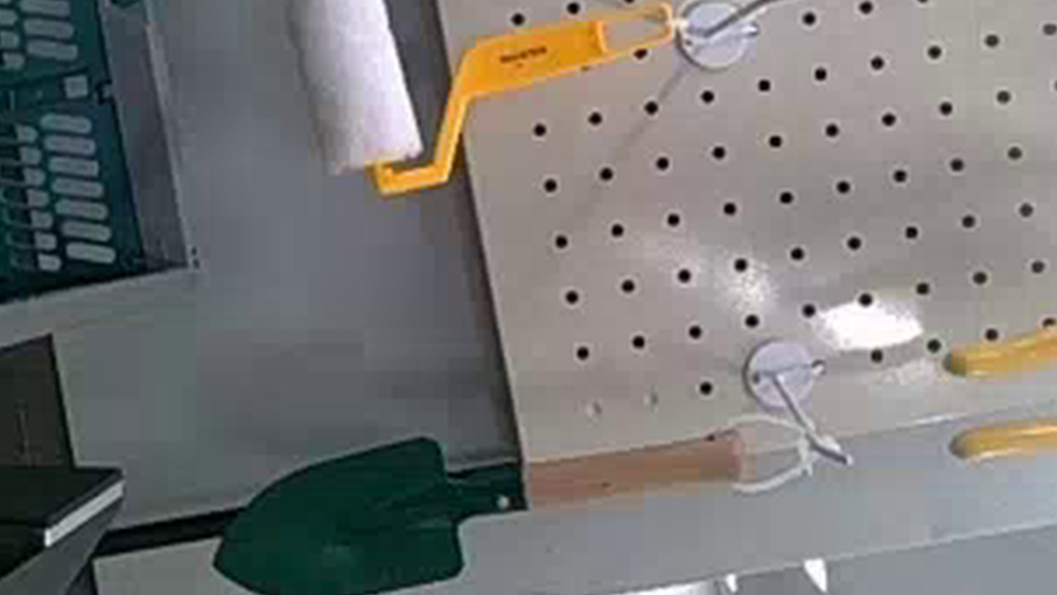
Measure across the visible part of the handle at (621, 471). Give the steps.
Physical size ~ 8.7 cm
Opposite edges: (525, 486), (743, 454)
Size in pixels = sqrt((743 - 525)**2 + (486 - 454)**2) = 220 px
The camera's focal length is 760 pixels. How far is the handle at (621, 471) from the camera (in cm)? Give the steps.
Depth = focal length * physical size / size in pixels = 760 * 8.7 / 220 = 30.1 cm
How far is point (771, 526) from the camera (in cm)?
41.0
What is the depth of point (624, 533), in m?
0.413
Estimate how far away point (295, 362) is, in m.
0.427
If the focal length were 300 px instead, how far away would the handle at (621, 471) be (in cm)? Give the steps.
Depth = focal length * physical size / size in pixels = 300 * 8.7 / 220 = 11.9 cm
